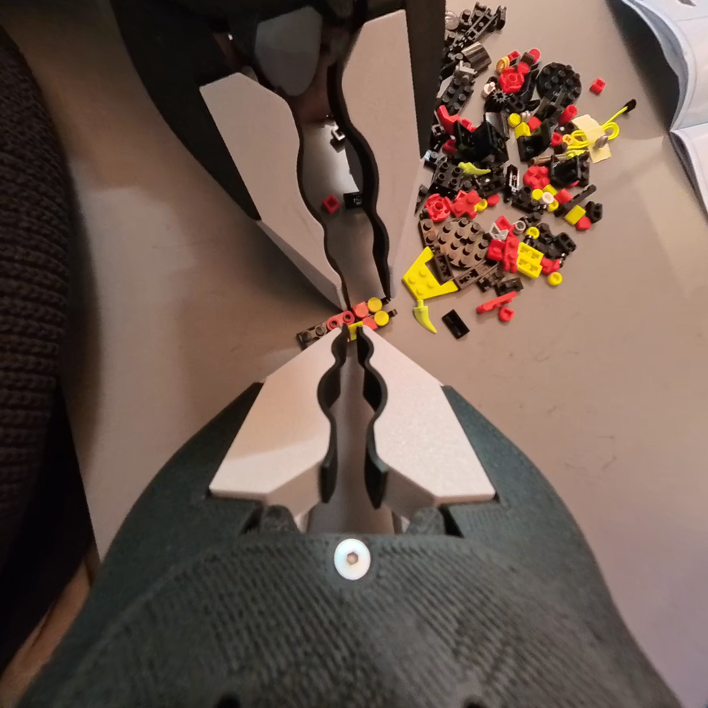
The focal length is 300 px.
Q1. Between point x=288, y=403 and point x=250, y=358, which is at greater depth?
A: point x=288, y=403
B: point x=250, y=358
A1. B

Q2. the camera and point x=670, y=28 more than 0.1 metres apart?
A: Yes
B: No
A2. A

Q3. Compute the norm of the vector from point x=250, y=358 to point x=288, y=403.
A: 0.036 metres
B: 0.024 metres
C: 0.054 metres
D: 0.079 metres
A3. D

Q4. What distance is point x=412, y=585 from the camera at?
A: 0.010 metres
B: 0.022 metres
C: 0.047 metres
A4. C

